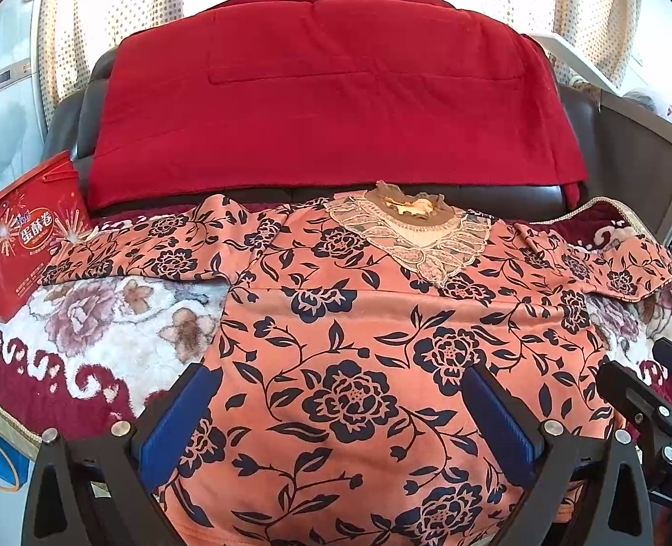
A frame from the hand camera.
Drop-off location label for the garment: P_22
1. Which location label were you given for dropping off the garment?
P_22
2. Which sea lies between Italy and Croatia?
The Adriatic Sea
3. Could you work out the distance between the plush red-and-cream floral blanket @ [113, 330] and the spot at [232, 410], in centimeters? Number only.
17.7
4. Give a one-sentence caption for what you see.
An orange top with dark floral patterns is laid out on a sofa in front of two gripper arms.
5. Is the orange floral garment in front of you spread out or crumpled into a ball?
Spread out flat
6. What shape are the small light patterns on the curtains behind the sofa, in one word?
Dots
